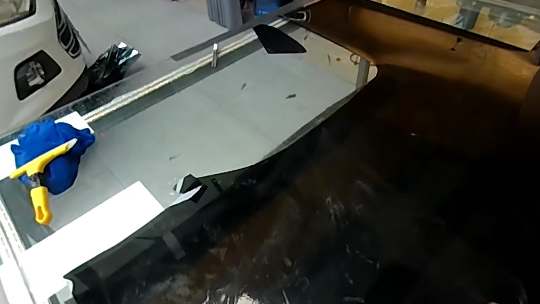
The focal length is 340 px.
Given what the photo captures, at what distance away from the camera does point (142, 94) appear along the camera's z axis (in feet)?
2.789

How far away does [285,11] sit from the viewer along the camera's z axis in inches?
45.06

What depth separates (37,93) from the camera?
4.955 feet

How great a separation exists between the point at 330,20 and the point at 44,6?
5.266ft

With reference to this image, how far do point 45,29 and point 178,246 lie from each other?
1.195 metres

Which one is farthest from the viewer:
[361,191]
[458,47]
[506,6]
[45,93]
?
[458,47]

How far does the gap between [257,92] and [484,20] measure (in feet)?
4.784

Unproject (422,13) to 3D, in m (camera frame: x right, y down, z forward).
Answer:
(0.949, -0.866, 2.100)

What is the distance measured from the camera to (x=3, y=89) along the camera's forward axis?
1.372 m

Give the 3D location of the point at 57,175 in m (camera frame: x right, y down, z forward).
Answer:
(-0.396, 0.043, 0.627)

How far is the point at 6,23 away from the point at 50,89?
310 mm

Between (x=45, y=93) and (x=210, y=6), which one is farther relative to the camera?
(x=210, y=6)

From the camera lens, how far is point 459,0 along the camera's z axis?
76.69 inches

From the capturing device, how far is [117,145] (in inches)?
76.48

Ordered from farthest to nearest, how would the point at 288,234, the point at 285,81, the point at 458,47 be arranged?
the point at 285,81
the point at 458,47
the point at 288,234

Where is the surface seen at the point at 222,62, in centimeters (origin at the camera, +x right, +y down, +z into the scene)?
(-13.6, -25.2, 95.2)

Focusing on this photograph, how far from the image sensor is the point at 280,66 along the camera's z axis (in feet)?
7.933

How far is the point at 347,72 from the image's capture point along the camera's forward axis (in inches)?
95.70

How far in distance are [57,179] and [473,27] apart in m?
2.272

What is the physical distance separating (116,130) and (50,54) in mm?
521

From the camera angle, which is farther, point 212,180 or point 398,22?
point 398,22

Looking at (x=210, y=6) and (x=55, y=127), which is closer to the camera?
(x=55, y=127)

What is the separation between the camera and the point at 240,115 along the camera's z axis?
2.222 m
